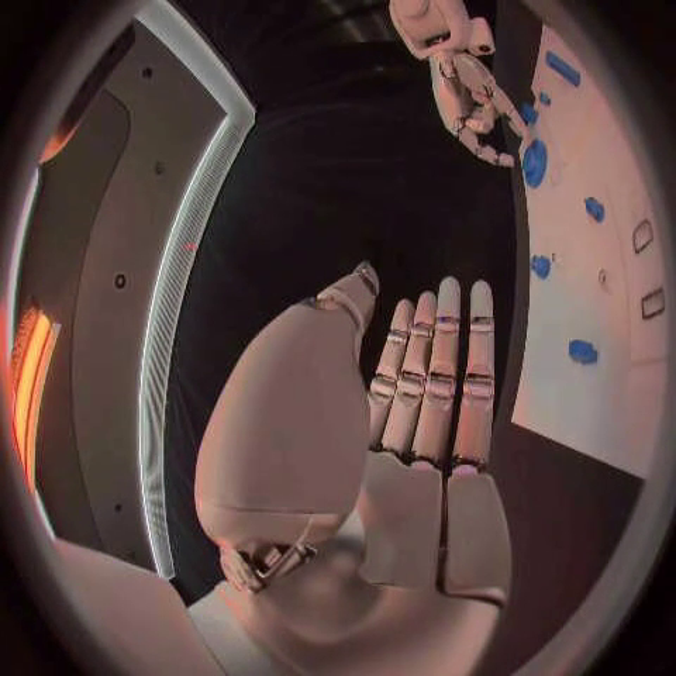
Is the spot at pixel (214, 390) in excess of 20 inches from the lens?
Yes
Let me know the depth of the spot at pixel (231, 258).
32.5 inches
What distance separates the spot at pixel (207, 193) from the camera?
42.8 inches
